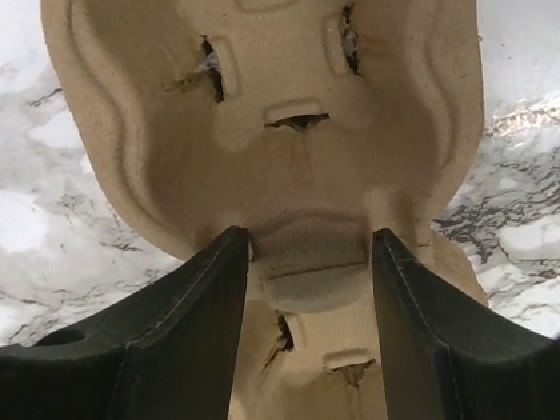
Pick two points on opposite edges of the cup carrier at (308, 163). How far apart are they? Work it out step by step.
Actual span ≈ 10.1 cm
Edges: (93, 166), (470, 161)
Apparent span = √((470 - 93)² + (166 - 161)²) = 377 px
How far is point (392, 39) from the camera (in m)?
0.140
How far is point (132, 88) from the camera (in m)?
0.135
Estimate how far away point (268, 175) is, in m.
0.164
